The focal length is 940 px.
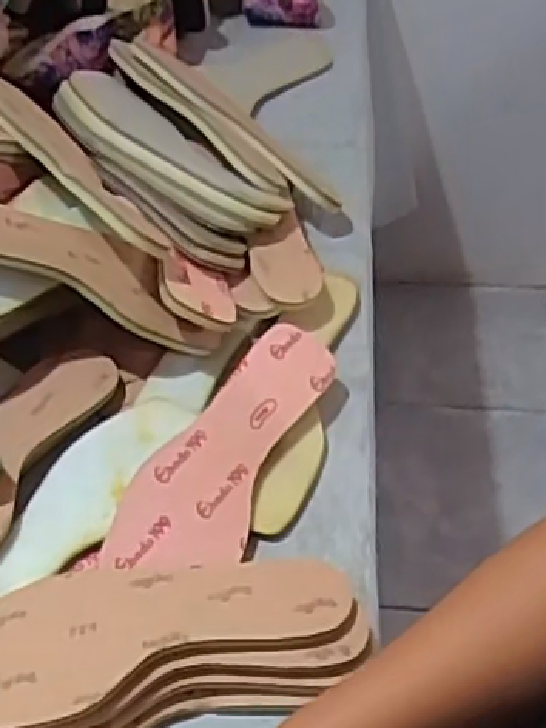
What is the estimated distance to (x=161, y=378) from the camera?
0.704 metres

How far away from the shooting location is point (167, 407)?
664mm

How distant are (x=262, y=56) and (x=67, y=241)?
0.456m

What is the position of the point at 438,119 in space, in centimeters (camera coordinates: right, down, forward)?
(27.8, -41.3, 165.7)

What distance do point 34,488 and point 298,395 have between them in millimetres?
195

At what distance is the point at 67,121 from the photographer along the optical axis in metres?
0.786

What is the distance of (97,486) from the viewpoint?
0.629 meters

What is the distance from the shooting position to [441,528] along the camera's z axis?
1.462 meters

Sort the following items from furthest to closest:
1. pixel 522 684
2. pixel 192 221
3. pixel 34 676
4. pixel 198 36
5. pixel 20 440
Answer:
pixel 198 36
pixel 192 221
pixel 20 440
pixel 34 676
pixel 522 684

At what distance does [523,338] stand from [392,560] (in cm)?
59.3

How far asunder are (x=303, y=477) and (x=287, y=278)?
0.159 m

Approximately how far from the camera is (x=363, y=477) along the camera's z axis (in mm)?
663

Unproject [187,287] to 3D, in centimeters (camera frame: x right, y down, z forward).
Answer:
(-6.3, -5.4, 67.8)

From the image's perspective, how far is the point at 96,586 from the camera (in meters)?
0.542

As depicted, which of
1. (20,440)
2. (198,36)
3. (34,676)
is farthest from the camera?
(198,36)

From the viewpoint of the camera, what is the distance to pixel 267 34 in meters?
1.053

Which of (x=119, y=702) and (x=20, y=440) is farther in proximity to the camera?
(x=20, y=440)

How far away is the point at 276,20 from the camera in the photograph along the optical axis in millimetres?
1059

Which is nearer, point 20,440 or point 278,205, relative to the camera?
point 20,440

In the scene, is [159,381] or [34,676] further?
[159,381]

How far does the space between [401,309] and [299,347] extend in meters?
1.145

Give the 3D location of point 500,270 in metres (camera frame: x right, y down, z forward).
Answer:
(0.436, -0.177, 1.882)

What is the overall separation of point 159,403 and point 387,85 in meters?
1.045
